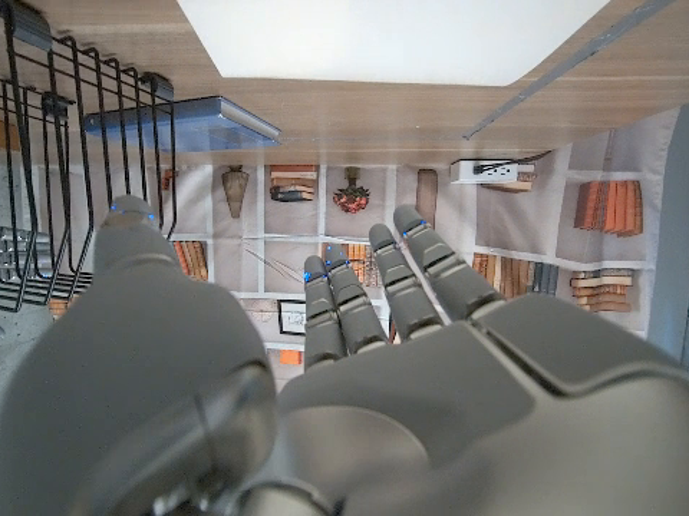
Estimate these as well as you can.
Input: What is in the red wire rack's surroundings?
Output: The wire rack is black, not red, and a flat blue object is beside it on a wood-look surface.
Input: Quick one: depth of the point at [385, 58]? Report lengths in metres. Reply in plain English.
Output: The camera is separated from the point at [385, 58] by 0.297 metres.
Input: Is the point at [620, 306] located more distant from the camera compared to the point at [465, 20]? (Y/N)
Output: Y.
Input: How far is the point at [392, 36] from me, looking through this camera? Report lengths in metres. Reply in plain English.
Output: The camera's distance to the point at [392, 36] comes out to 0.265 metres.
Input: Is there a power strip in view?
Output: Yes, a white power strip is in view near the edge of the wood-look surface.
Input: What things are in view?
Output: A grey robot hand, a black wire rack, a flat blue object, a white panel, a white power strip and a backdrop showing shelves of books are in view.
